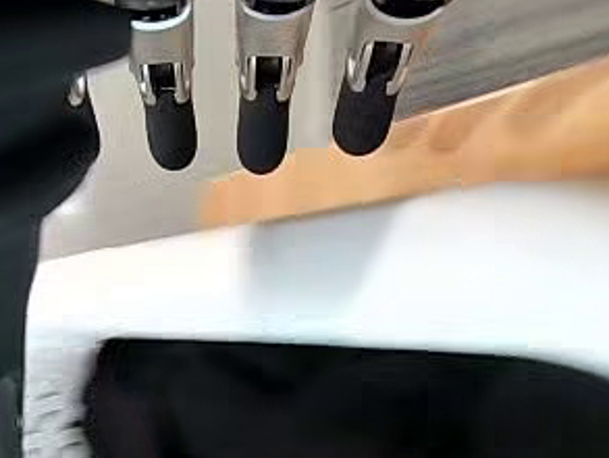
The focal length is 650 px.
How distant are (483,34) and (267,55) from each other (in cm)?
57.2

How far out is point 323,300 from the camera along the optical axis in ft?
0.452

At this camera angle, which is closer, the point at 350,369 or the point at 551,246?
the point at 551,246

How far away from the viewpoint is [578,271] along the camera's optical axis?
0.356 ft

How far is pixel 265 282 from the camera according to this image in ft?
0.482

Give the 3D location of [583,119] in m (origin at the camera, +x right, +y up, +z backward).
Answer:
(0.068, 0.026, -0.184)

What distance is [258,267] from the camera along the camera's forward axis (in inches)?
5.84

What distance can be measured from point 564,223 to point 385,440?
85 mm

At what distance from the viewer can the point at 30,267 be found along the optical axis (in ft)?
0.197

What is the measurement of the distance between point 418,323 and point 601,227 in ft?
0.113

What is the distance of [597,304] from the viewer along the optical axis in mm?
107

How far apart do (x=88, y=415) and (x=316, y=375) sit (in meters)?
0.104

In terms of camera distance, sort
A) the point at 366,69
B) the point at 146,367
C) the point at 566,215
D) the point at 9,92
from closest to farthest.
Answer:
1. the point at 9,92
2. the point at 566,215
3. the point at 366,69
4. the point at 146,367

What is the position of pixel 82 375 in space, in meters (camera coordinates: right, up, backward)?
(-0.086, -0.056, -0.239)

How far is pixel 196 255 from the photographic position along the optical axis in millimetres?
166

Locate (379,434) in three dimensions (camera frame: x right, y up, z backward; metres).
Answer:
(0.020, -0.054, -0.173)

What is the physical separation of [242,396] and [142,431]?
0.044m

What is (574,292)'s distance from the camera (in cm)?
10.9

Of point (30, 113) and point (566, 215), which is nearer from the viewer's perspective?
point (30, 113)

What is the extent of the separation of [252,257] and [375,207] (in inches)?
1.28

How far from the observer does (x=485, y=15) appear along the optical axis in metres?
0.687

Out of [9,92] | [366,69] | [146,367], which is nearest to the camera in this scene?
[9,92]

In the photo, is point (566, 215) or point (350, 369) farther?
point (350, 369)
